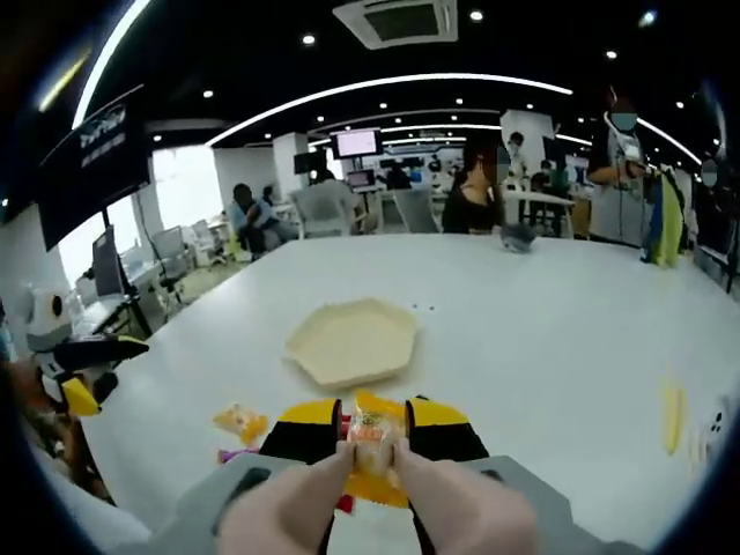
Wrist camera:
(1) Estimate the distance between the camera and pixel (450, 356). No need to be exact. Use a full sentence.
Solution: Along the camera's viewing axis, pixel (450, 356) is 35 cm out.
(2) For my depth test, please say which of pixel (426, 273) and pixel (397, 334) is the farther object. Use a full sentence.
Solution: When pixel (426, 273) and pixel (397, 334) are compared by camera distance, the farther is pixel (426, 273).
(3) Distance between pixel (397, 334) and pixel (363, 463) please
No need to be exact. Use a full sentence.
Solution: Going straight from pixel (397, 334) to pixel (363, 463) covers 31 cm.
(4) Depth estimate for pixel (363, 463), please. No need to be exact. Use a full sentence.
Solution: Judging by eye, pixel (363, 463) is 9 cm from the camera.
